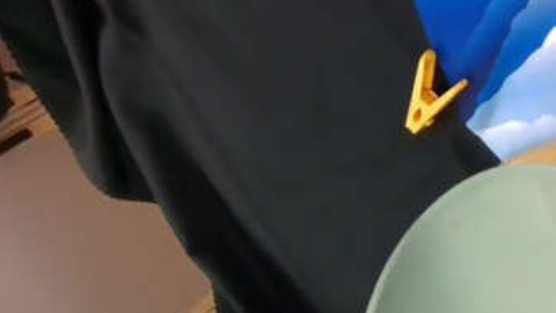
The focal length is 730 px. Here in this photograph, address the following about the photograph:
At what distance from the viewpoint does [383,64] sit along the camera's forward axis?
46.2cm

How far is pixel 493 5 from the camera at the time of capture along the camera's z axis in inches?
15.34

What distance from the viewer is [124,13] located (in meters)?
0.603

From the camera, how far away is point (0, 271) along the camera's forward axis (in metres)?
1.937

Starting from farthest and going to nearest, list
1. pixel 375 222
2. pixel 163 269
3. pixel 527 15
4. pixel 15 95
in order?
pixel 163 269, pixel 15 95, pixel 375 222, pixel 527 15

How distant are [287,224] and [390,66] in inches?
8.25

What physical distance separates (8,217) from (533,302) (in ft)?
6.295

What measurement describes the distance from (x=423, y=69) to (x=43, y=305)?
5.715ft

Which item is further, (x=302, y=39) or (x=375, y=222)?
(x=375, y=222)

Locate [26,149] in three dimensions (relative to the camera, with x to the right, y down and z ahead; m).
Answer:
(-0.659, -0.017, 2.053)

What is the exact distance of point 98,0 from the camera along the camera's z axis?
23.88 inches

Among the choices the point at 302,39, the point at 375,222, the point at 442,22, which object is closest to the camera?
the point at 442,22

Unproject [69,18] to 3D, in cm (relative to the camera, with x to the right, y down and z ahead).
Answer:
(-16.4, -10.9, 61.9)

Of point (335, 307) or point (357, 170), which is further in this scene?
point (335, 307)

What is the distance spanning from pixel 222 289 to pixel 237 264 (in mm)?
26

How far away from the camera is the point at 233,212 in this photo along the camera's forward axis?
2.191 ft

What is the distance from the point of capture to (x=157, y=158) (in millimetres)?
667

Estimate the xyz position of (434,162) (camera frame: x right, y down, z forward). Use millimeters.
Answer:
(102, 3, 476)

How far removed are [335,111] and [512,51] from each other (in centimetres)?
15.1

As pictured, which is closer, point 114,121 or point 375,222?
point 375,222

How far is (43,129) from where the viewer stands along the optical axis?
2.085 metres

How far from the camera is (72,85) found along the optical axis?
0.688m

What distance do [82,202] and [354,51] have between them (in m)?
1.750
